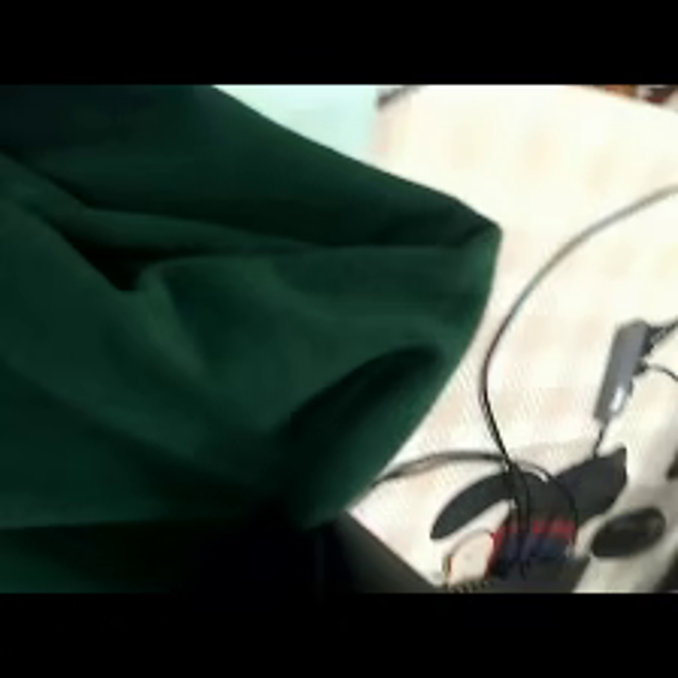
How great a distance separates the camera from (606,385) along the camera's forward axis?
0.615 metres

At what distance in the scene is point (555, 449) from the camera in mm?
631

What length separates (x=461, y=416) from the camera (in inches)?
21.92

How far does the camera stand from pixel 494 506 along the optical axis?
62.9 cm

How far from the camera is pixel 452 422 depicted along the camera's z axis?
0.553 metres

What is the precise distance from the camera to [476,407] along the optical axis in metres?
0.560

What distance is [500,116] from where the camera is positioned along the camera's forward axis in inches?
17.12

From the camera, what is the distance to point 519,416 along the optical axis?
0.587m
